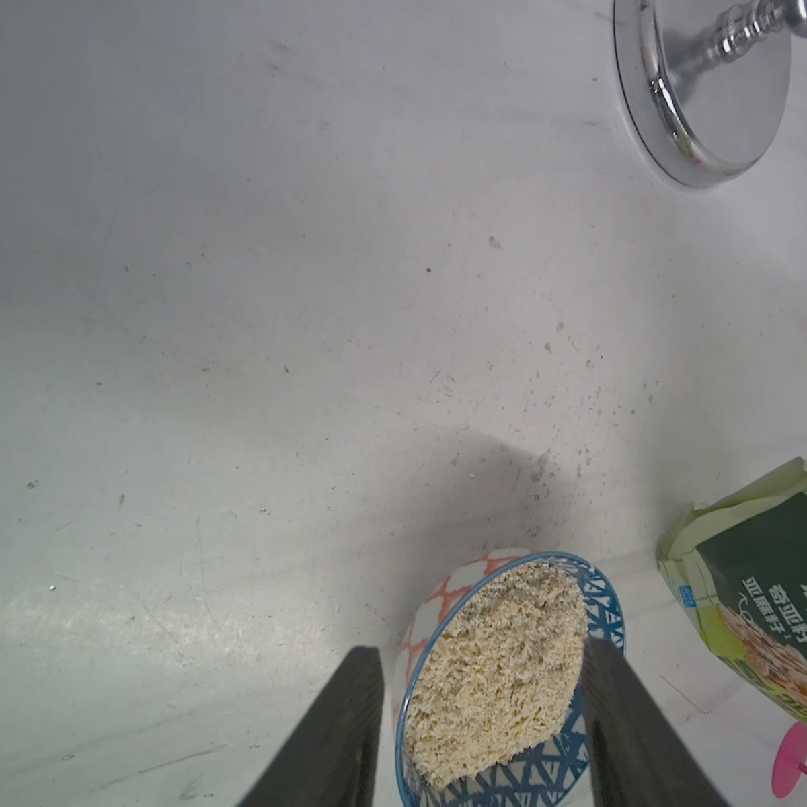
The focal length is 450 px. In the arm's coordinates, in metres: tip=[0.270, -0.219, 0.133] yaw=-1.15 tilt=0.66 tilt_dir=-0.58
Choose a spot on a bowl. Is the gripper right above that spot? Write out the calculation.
Bowl: at (543, 771)
Going straight down, the gripper lands at: (315, 502)
Offset right in the picture ≈ 0.086 m
Offset up in the picture ≈ -0.125 m
Picture right, in the arm's axes = (cos(yaw), sin(yaw)) = (cos(-1.15), sin(-1.15)) = (0.408, -0.913)
Picture up, in the arm's axes = (-sin(yaw), cos(yaw)) = (0.913, 0.408)
Move = offset right × picture right + offset up × picture up = 0.086 × (0.408, -0.913) + (-0.125) × (0.913, 0.408) = (-0.079, -0.130) m
New position = tip + move = (0.270, -0.219) + (-0.079, -0.130) = (0.191, -0.349) m
Length of the move = √((-0.079)² + (-0.130)²) = 0.152 m
Lined up (within 0.02 m)? 0.152 ≥ 0.02, so no
